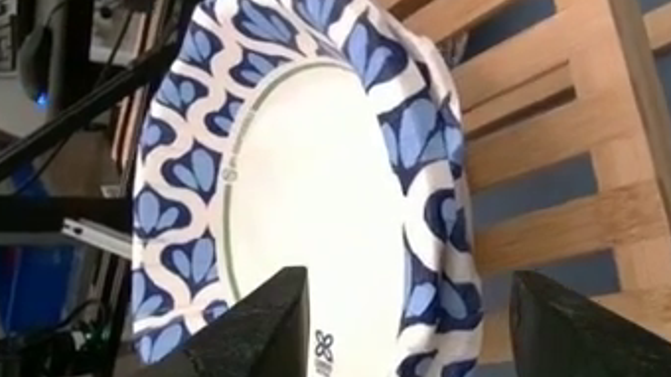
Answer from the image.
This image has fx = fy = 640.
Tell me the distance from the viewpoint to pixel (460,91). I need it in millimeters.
213 millimeters
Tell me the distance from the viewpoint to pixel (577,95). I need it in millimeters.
181 millimeters
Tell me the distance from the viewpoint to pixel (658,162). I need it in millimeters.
165 millimeters
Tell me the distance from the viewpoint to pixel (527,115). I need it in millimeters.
203 millimeters
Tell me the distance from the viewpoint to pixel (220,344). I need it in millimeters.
77 millimeters
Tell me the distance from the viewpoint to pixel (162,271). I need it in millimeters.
252 millimeters
